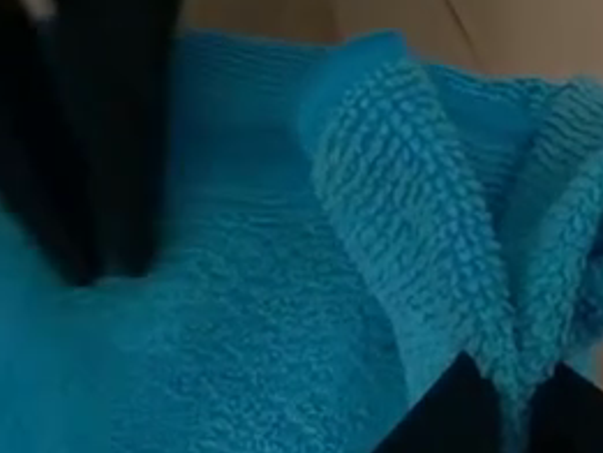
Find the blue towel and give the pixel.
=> (236, 343)
